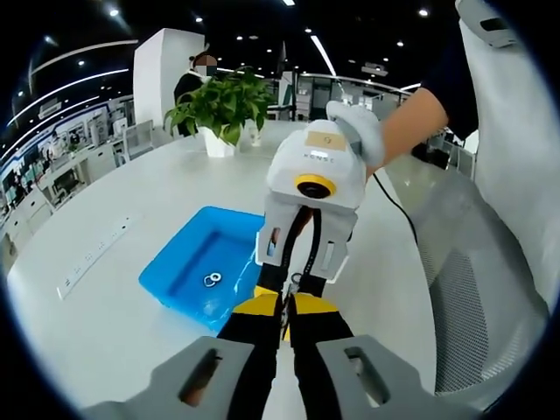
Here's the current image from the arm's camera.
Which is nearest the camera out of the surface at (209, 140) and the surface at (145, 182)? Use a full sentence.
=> For the surface at (209, 140) versus the surface at (145, 182), closer to the camera is the surface at (145, 182).
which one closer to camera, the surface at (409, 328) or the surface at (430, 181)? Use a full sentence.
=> In this photo, of the surface at (409, 328) and the surface at (430, 181), the one closer to the camera is the surface at (409, 328).
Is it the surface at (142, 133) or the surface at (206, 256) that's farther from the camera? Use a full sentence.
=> Out of the surface at (142, 133) and the surface at (206, 256), the one further from the camera is the surface at (142, 133).
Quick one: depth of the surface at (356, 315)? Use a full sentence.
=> The camera is separated from the surface at (356, 315) by 7.4 inches.
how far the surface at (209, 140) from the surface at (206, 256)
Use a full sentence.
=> The direct distance between the surface at (209, 140) and the surface at (206, 256) works out to 20.2 inches.
